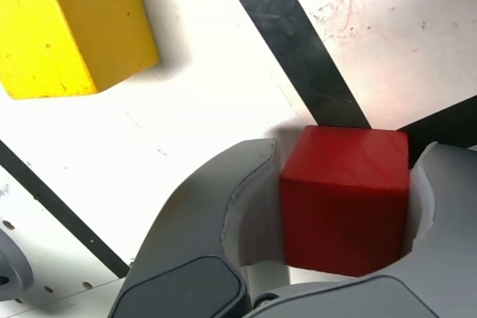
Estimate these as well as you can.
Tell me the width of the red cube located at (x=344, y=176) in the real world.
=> I'd say 39mm.
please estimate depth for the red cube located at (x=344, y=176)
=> About 110mm from the camera.
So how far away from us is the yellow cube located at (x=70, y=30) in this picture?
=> 105mm, roughly.
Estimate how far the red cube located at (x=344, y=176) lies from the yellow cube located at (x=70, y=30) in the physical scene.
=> It comes to 93mm.
